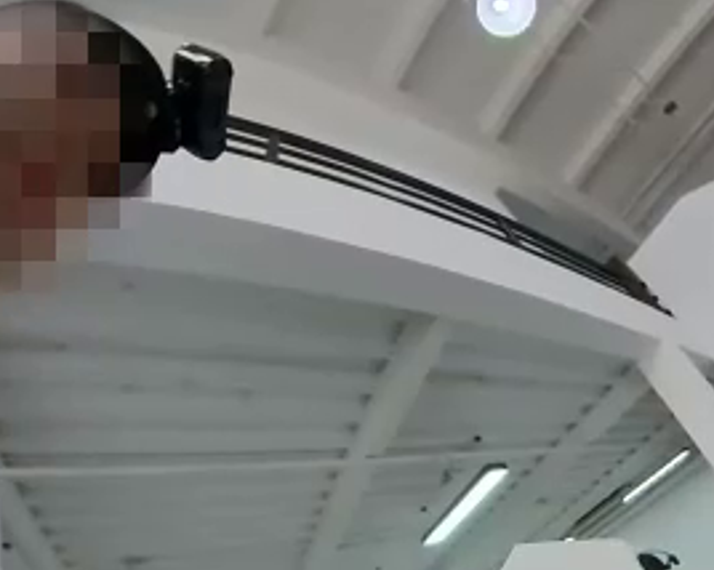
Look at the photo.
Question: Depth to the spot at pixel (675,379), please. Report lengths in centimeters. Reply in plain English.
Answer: The spot at pixel (675,379) appears at a camera distance of 171.0 cm.

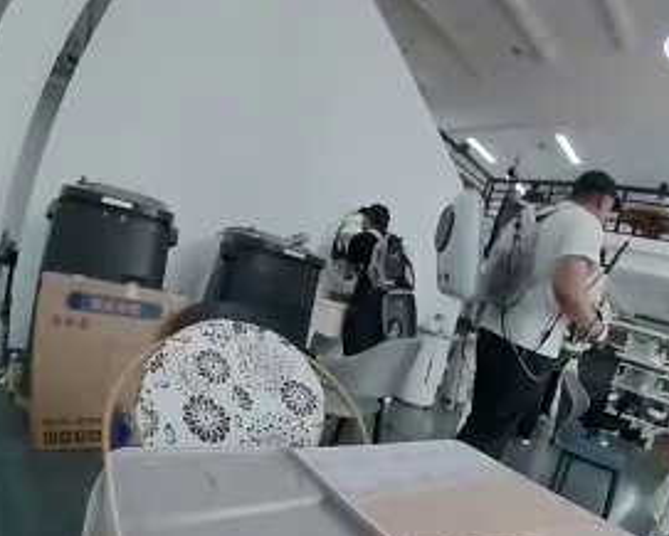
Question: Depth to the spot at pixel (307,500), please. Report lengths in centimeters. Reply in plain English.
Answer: The spot at pixel (307,500) appears at a camera distance of 36.1 cm.

